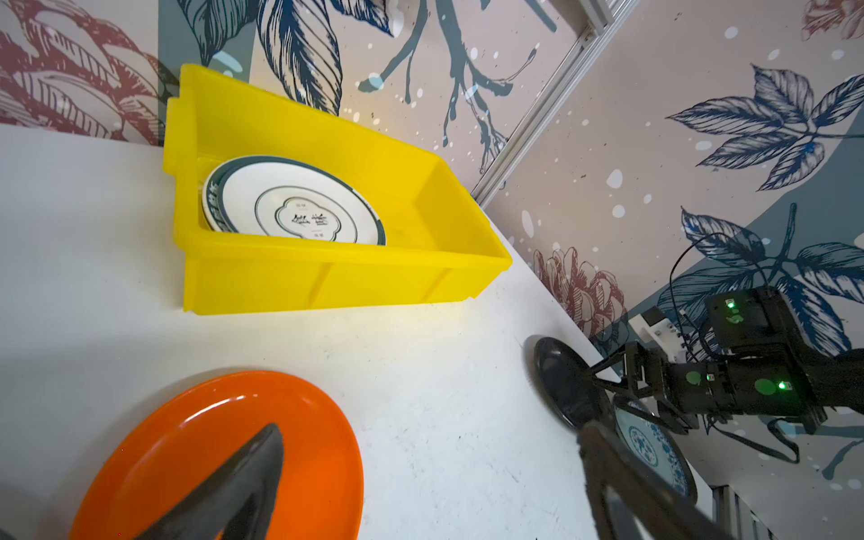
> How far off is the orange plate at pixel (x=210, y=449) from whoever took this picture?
20.1 centimeters
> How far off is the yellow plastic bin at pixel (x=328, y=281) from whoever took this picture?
28.5 centimeters
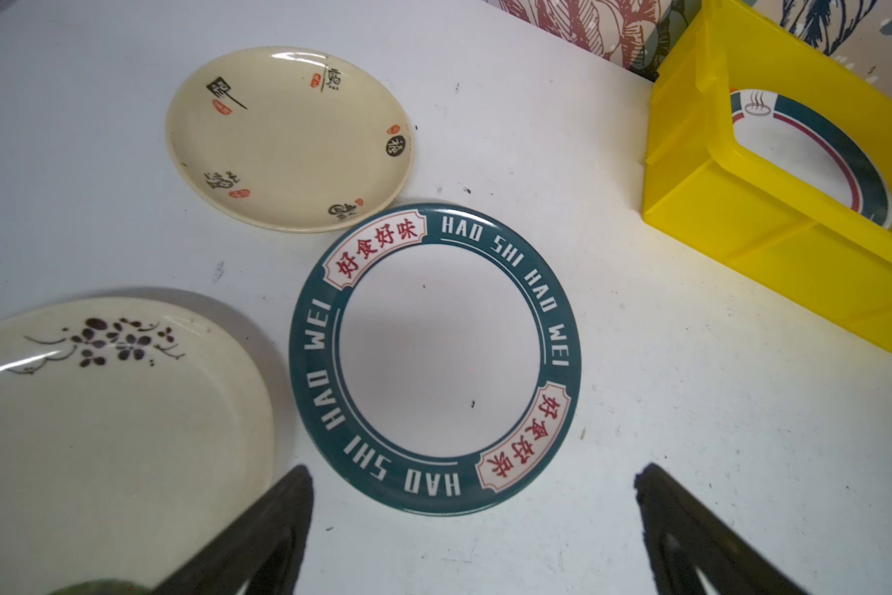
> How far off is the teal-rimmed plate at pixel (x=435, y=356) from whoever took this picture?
21.8 centimeters
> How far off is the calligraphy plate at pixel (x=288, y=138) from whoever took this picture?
24.0 centimeters
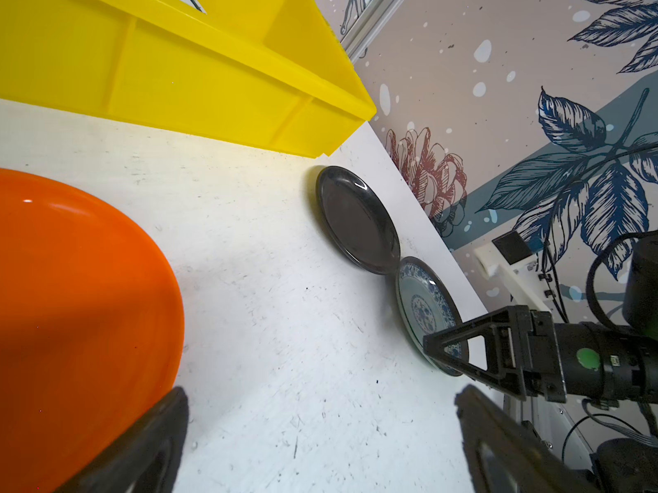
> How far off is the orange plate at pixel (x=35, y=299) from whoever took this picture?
13.0 centimeters
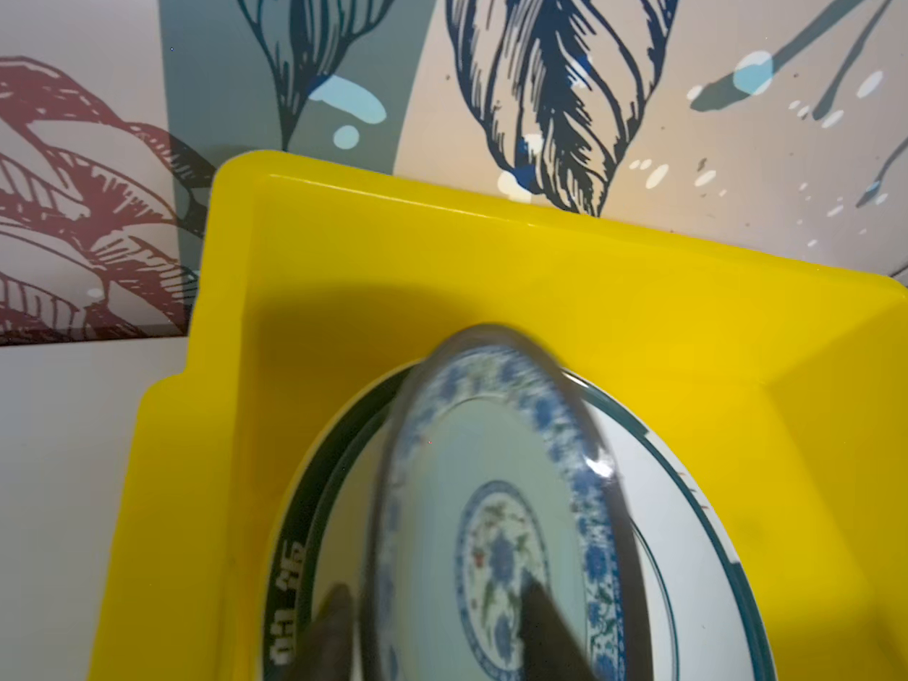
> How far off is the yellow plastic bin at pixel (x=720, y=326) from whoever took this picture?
26.7 centimeters
